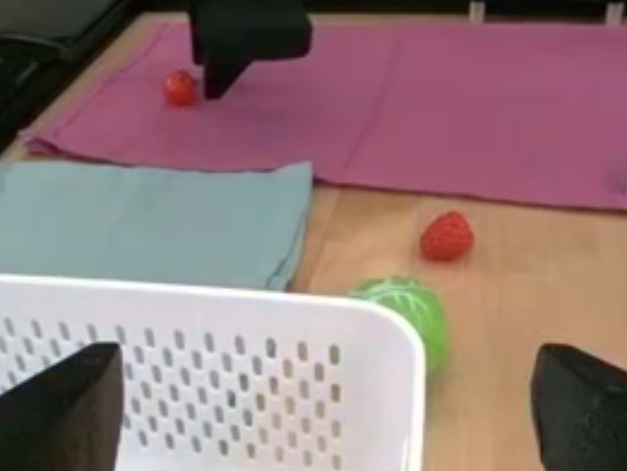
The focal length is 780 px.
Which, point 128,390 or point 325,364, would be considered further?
point 128,390

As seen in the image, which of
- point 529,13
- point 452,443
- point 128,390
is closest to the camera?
point 128,390

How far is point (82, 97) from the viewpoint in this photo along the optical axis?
581mm

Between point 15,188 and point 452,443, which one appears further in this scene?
point 15,188

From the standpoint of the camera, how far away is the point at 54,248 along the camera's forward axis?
1.402 feet

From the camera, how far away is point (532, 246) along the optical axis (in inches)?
16.28

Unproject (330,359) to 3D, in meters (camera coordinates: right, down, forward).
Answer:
(0.005, 0.042, 0.265)

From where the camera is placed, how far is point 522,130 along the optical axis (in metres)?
0.505

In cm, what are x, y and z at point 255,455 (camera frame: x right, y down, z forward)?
(-2.2, 8.4, 29.5)

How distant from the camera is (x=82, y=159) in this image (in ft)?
1.682

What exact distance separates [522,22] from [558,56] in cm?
6.3

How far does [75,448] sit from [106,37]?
2.078 ft

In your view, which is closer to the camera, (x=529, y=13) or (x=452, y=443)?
(x=452, y=443)

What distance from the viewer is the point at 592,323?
36.6 centimetres

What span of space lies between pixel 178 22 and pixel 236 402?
48.9 cm

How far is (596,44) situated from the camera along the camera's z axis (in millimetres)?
595

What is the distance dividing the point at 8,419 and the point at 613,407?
6.5 cm

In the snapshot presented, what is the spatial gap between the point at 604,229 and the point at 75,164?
1.051 feet

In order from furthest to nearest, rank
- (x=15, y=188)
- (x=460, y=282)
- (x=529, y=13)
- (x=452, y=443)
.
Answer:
(x=529, y=13) → (x=15, y=188) → (x=460, y=282) → (x=452, y=443)

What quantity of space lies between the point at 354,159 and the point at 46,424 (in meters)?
0.420

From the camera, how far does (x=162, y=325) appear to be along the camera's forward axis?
27.0cm

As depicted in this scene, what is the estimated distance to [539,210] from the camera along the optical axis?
0.439 m

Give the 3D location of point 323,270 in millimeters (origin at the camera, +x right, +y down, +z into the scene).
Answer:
(4, 18, 408)
